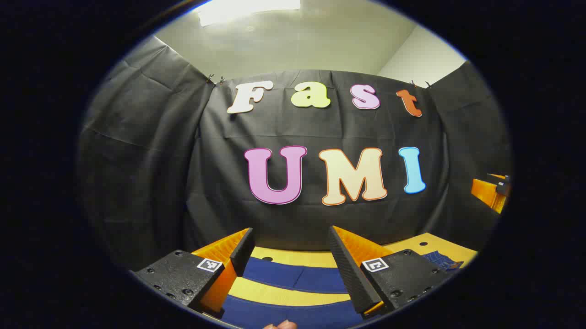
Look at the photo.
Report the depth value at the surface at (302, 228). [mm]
368mm
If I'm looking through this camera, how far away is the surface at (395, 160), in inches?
13.3in
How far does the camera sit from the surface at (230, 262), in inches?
2.8in
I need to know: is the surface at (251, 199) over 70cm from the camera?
no
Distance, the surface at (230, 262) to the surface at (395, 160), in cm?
43.5cm
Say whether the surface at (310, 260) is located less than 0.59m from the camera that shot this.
yes
